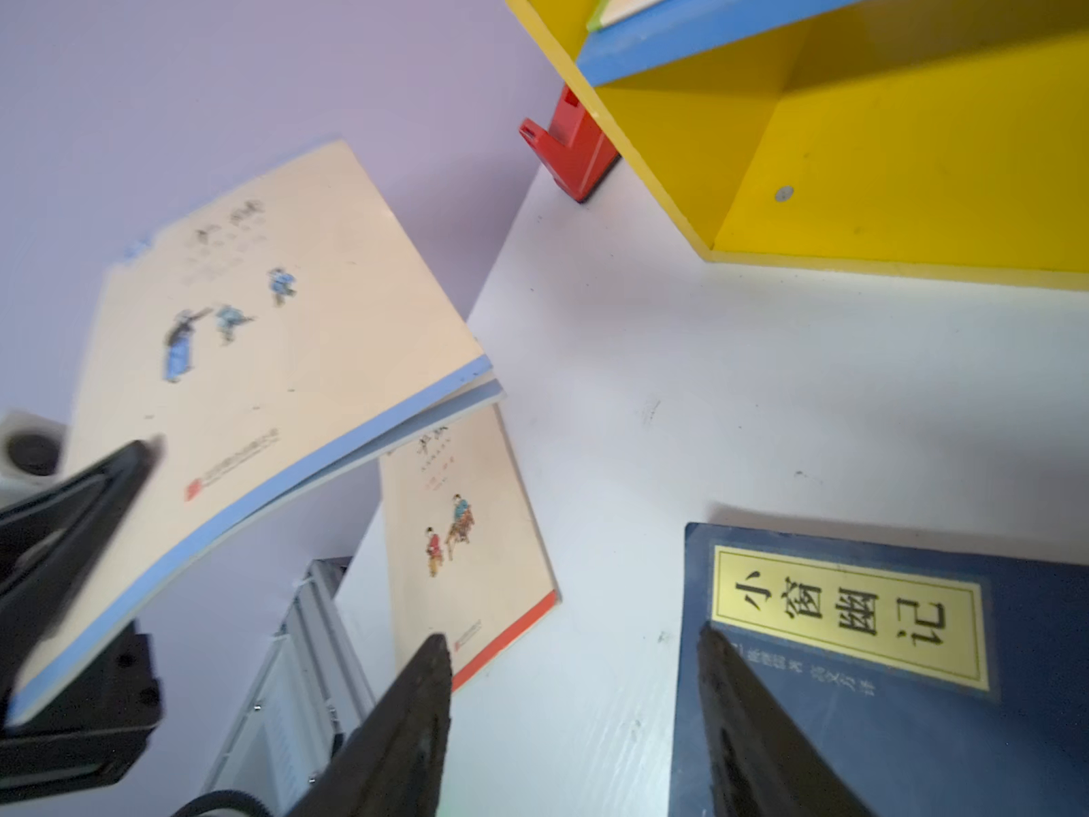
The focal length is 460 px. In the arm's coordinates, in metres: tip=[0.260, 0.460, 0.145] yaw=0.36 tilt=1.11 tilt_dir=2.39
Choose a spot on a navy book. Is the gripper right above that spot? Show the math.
Navy book: at (987, 685)
Going straight down, the gripper lands at: (792, 654)
Offset right in the image ≈ 0.058 m
Offset up in the image ≈ -0.007 m
Image right, in the arm's axes = (cos(yaw), sin(yaw)) = (cos(0.36), sin(0.36)) = (0.936, 0.352)
Image up, in the arm's axes = (-sin(yaw), cos(yaw)) = (-0.352, 0.936)
Move = offset right × image right + offset up × image up = 0.058 × (0.936, 0.352) + (-0.007) × (-0.352, 0.936) = (0.057, 0.014) m
Goal = tip + move = (0.260, 0.460) + (0.057, 0.014) = (0.317, 0.474) m
Length of the move = √(0.057² + 0.014²) = 0.059 m
Lined up (within 0.02 m)? 0.059 ≥ 0.02, so no
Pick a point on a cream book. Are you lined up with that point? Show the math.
Cream book: at (474, 588)
Going straight down, the gripper lands at: (792, 654)
Offset right in the image ≈ -0.216 m
Offset up in the image ≈ 0.037 m
Image right, in the arm's axes = (cos(yaw), sin(yaw)) = (cos(0.36), sin(0.36)) = (0.936, 0.352)
Image up, in the arm's axes = (-sin(yaw), cos(yaw)) = (-0.352, 0.936)
Move = offset right × image right + offset up × image up = -0.216 × (0.936, 0.352) + 0.037 × (-0.352, 0.936) = (-0.215, -0.041) m
Goal = tip + move = (0.260, 0.460) + (-0.215, -0.041) = (0.045, 0.419) m
Length of the move = √((-0.215)² + (-0.041)²) = 0.219 m
Lined up (within 0.02 m)? 0.219 ≥ 0.02, so no
